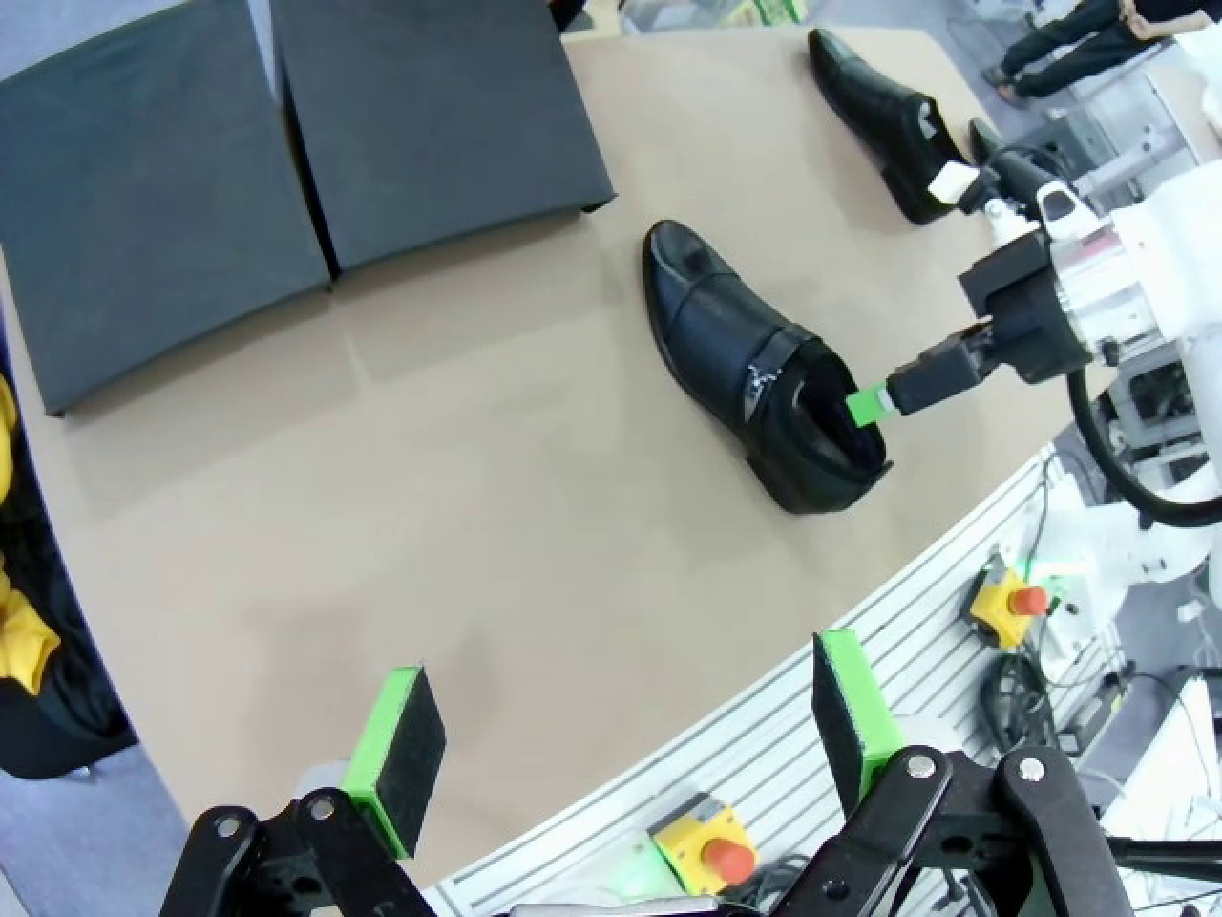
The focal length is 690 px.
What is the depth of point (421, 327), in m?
0.491
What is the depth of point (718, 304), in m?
0.522
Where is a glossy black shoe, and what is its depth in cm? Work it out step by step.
Pixel: (757, 371)
Edge pixels: (647, 236), (862, 495)
Apparent size = √((862 − 647)² + (495 − 236)²) = 337 px
Actual size ≈ 26.6 cm
Depth = focal length × actual size / apparent size = 690 × 26.6 / 337 = 54.5 cm
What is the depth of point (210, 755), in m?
0.382
